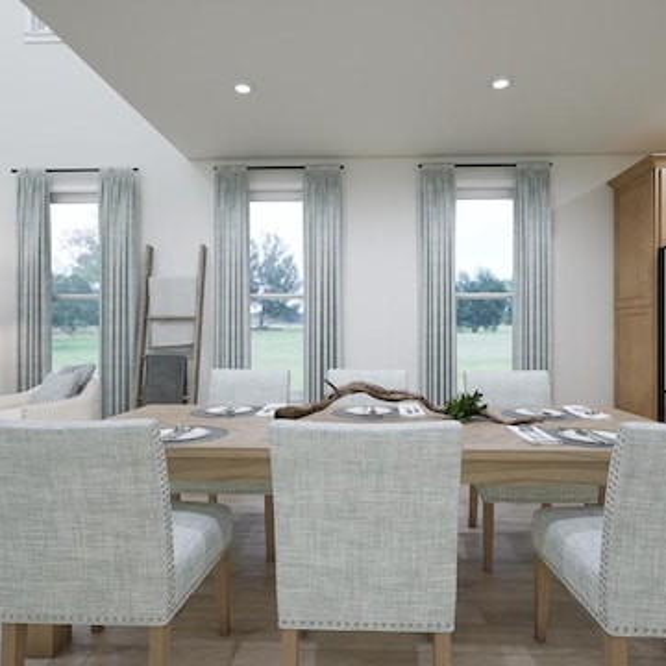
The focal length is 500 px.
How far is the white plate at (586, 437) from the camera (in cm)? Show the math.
Edge pixels: (556, 433), (617, 439)
Actual size: about 20.0 cm
Size in the image = sqrt((617 - 556)^2 + (439 - 433)^2) = 61 px
Distance = focal length * actual size / size in the image = 500 * 20.0 / 61 = 163.9 cm
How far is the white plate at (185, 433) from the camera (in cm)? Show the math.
Edge pixels: (160, 435), (211, 432)
Actual size: about 17.6 cm
Size in the image = sqrt((211 - 160)^2 + (435 - 432)^2) = 51 px
Distance = focal length * actual size / size in the image = 500 * 17.6 / 51 = 172.5 cm
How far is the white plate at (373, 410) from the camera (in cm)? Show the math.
Edge pixels: (342, 411), (397, 411)
Actual size: about 24.2 cm
Size in the image = 397 - 342 = 55 px
Distance = focal length * actual size / size in the image = 500 * 24.2 / 55 = 220.0 cm
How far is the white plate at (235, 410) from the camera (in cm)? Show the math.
Edge pixels: (204, 411), (259, 409)
Actual size: about 25.1 cm
Size in the image = sqrt((259 - 204)^2 + (411 - 409)^2) = 55 px
Distance = focal length * actual size / size in the image = 500 * 25.1 / 55 = 228.2 cm
